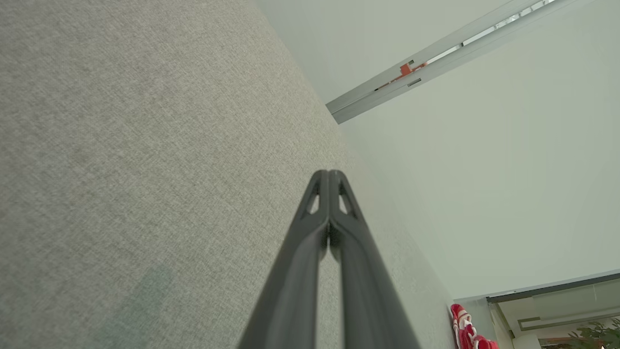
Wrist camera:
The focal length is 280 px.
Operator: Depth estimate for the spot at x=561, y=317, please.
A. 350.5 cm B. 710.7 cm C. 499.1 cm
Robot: A
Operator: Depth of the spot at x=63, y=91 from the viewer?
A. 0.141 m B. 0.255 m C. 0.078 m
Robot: A
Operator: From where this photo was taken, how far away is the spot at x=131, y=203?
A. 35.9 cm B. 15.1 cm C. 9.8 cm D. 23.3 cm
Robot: B
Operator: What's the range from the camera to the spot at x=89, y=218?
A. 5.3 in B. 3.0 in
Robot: A
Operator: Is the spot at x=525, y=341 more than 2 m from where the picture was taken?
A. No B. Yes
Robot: B
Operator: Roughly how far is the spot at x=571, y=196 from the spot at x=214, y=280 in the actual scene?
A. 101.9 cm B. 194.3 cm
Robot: A
